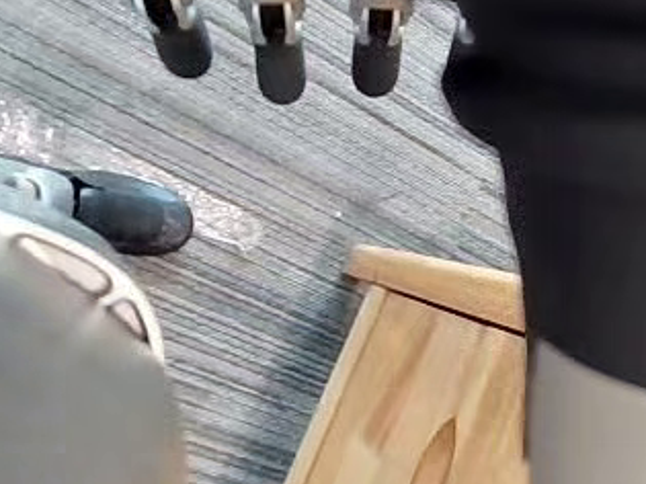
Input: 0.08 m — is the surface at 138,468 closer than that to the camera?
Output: No
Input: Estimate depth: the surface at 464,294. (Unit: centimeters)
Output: 45.1
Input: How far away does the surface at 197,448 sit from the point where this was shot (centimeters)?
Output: 63.7
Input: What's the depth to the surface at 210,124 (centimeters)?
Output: 59.4
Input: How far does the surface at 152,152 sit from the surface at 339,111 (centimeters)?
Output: 19.2
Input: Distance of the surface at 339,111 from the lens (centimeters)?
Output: 63.8
